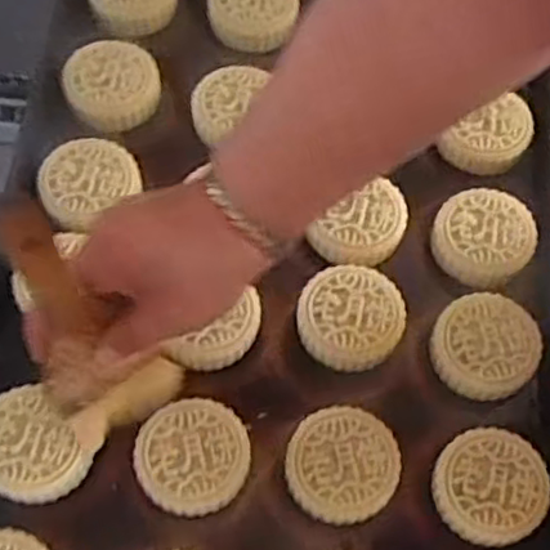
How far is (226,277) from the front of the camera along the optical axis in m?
0.423

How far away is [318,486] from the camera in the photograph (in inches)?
19.42

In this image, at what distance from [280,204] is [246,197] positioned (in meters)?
0.017

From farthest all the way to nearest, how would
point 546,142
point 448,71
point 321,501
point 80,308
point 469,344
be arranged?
1. point 546,142
2. point 469,344
3. point 321,501
4. point 80,308
5. point 448,71

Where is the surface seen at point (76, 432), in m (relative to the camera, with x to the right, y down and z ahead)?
(-0.124, 0.099, 0.501)

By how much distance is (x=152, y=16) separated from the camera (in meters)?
0.679

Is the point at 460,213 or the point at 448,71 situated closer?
the point at 448,71

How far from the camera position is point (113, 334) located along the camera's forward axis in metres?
0.440

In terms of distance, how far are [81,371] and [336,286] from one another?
0.189 m

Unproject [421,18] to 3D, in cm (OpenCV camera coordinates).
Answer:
(6.2, -10.8, 35.5)

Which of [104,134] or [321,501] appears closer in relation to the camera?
[321,501]

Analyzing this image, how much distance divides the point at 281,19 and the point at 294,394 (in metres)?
0.311

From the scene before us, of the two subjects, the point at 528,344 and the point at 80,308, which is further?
the point at 528,344

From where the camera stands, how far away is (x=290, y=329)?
0.560m

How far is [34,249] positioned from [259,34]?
0.378 m

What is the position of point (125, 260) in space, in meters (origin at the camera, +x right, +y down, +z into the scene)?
(-0.074, -0.007, 0.406)

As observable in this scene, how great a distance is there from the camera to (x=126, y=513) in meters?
0.503

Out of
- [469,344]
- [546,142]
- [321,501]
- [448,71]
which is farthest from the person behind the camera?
[546,142]

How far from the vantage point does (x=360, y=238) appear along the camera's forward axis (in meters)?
0.579

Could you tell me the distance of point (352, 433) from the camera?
1.673ft

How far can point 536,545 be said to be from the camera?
49.9cm

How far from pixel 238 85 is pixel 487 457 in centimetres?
33.2

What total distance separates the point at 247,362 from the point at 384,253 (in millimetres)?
126
